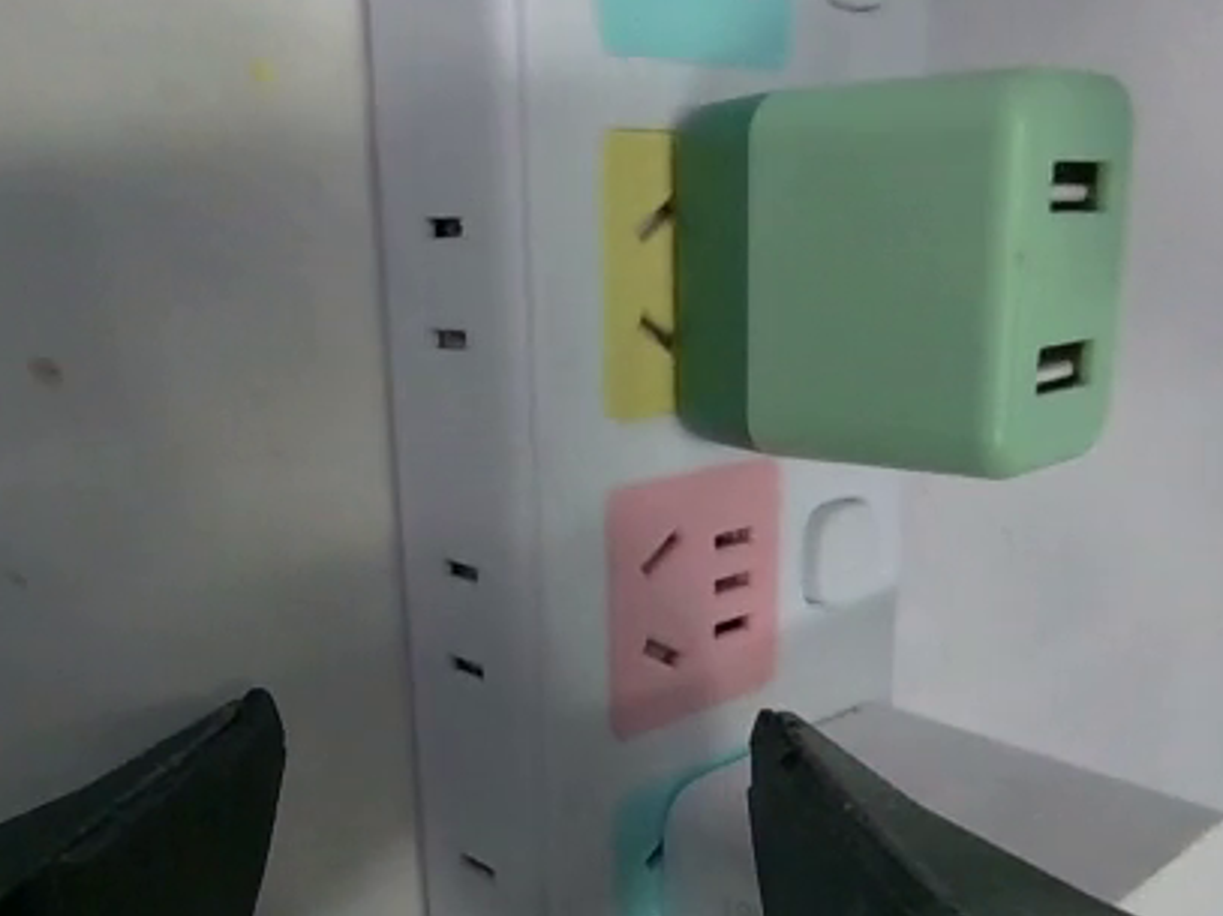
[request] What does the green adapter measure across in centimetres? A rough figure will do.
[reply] About 5 centimeters
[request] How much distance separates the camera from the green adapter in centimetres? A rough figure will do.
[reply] About 13 centimeters
